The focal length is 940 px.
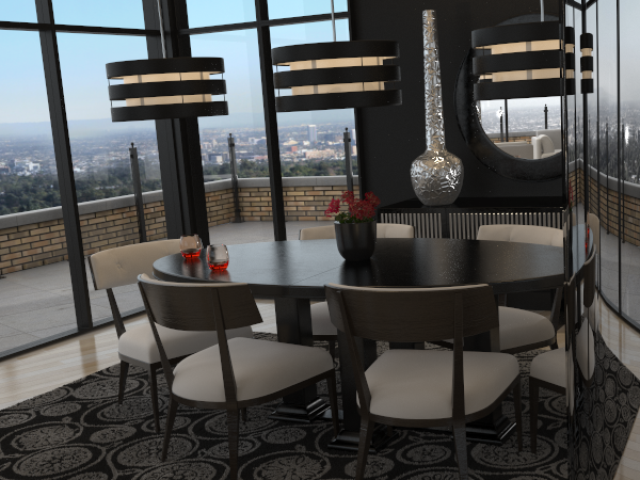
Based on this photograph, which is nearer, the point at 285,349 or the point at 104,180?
the point at 285,349

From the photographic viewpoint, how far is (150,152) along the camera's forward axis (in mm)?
7217

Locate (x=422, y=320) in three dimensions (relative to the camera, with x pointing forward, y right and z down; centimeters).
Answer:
(321, 35, 28)

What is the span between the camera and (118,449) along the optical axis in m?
4.14

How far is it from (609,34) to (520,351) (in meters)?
3.92

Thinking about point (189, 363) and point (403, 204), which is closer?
point (189, 363)

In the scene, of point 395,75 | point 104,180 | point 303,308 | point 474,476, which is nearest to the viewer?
point 474,476

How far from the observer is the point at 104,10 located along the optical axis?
22.3ft

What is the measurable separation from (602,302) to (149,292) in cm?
350

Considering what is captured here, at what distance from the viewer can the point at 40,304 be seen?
628cm

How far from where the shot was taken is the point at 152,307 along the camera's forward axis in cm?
380

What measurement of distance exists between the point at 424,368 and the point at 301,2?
12.9 feet

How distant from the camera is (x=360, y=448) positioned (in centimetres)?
346

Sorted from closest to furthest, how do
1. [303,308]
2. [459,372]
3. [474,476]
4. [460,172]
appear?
[459,372] < [474,476] < [303,308] < [460,172]

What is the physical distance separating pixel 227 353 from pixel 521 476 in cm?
121

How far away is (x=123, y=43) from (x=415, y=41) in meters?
2.12

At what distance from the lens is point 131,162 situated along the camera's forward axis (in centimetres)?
704

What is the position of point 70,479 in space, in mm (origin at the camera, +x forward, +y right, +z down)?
(3831, -1007, 971)

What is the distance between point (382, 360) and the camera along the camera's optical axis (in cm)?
370

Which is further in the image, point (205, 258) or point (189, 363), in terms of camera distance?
point (205, 258)

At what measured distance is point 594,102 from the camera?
1.16ft

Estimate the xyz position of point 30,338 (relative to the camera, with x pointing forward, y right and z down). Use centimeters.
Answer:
(621, -187, 64)

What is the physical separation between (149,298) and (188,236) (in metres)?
0.78
